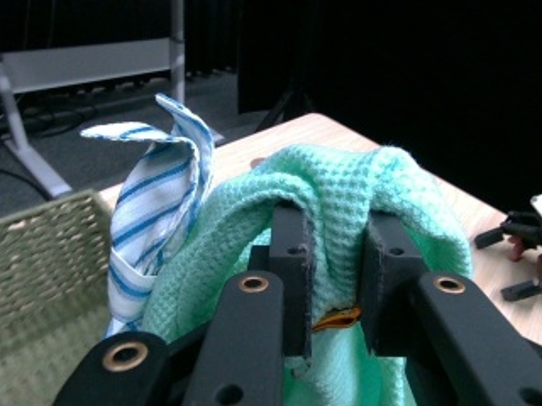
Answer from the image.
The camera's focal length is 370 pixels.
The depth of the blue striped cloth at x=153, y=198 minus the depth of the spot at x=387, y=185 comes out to 0.05 metres.
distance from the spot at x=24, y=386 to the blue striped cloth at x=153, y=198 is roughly 0.28 metres
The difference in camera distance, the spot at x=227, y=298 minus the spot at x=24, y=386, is -0.24 metres.
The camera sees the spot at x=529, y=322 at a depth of 0.44 metres.
